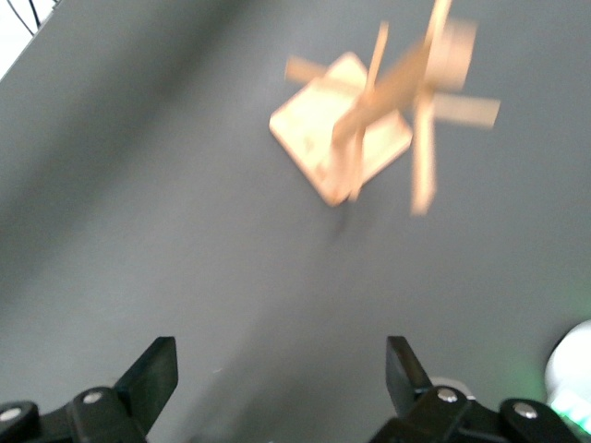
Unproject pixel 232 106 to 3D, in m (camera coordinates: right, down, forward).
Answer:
(-0.098, -0.174, 0.534)

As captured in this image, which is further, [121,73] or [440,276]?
[440,276]

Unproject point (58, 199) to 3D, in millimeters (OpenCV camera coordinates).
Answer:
(-356, -34, 526)

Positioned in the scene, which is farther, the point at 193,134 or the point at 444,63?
the point at 193,134

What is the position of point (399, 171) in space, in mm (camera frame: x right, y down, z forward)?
(160, -82, 565)

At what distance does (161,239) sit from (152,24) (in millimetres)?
315

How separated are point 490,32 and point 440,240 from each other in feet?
1.101

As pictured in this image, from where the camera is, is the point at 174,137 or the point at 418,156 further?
the point at 174,137

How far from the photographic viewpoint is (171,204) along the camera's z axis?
540 mm

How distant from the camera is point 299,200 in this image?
556 mm

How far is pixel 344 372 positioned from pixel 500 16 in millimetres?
621

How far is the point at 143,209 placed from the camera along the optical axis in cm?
53.8

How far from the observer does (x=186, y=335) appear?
0.561 m

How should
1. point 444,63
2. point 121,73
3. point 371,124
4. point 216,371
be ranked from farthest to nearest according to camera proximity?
point 216,371, point 121,73, point 371,124, point 444,63

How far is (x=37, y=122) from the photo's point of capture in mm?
514

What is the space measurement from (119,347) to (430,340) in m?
0.503

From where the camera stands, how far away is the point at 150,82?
0.521 m

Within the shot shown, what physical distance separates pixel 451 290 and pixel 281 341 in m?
0.293

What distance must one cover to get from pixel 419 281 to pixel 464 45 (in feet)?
1.455

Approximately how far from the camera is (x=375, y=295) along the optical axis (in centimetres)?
58.1

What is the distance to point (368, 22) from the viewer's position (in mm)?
538

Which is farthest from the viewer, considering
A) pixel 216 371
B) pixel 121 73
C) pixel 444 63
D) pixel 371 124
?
pixel 216 371

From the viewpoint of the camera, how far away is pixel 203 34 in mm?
520
